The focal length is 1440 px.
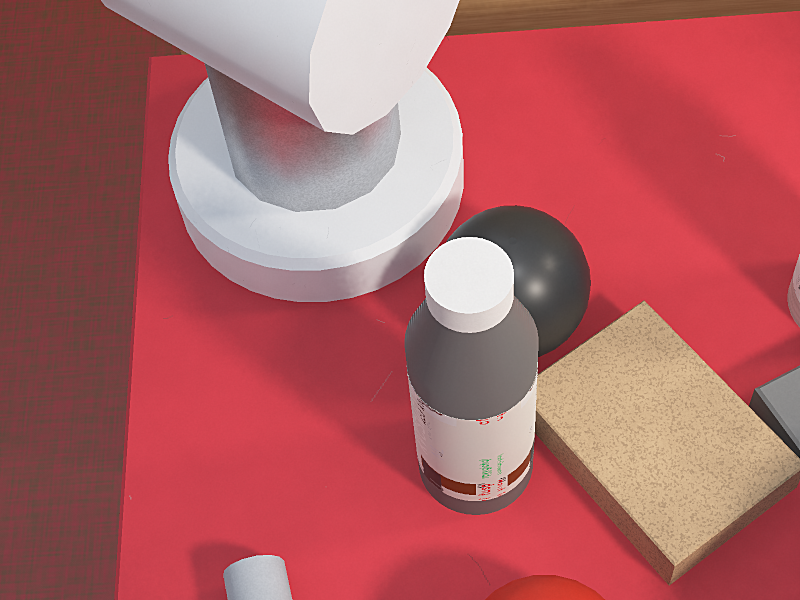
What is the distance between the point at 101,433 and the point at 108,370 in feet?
0.248

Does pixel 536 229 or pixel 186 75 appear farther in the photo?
pixel 186 75

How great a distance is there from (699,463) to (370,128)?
19.4 centimetres

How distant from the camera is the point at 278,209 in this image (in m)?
0.640

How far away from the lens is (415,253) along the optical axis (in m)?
0.648

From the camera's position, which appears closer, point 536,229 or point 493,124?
point 536,229

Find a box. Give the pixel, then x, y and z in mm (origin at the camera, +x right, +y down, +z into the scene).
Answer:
(660, 441), at (106, 57, 584)

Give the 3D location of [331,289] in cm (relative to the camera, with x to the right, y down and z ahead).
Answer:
(-3.1, -0.5, 64.2)

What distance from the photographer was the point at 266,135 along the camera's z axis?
59.5cm

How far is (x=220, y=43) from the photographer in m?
0.527

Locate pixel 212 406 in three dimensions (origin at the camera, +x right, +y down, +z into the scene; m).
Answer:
(-0.082, 0.047, 0.631)

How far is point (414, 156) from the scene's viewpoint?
2.135 feet

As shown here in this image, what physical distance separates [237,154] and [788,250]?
0.252 metres

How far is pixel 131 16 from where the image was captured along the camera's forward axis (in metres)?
0.564

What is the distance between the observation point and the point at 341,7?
501mm

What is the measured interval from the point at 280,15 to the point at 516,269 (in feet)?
0.487

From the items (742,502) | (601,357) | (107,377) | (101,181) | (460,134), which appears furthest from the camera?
(101,181)

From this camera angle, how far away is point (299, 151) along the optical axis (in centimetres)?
60.1
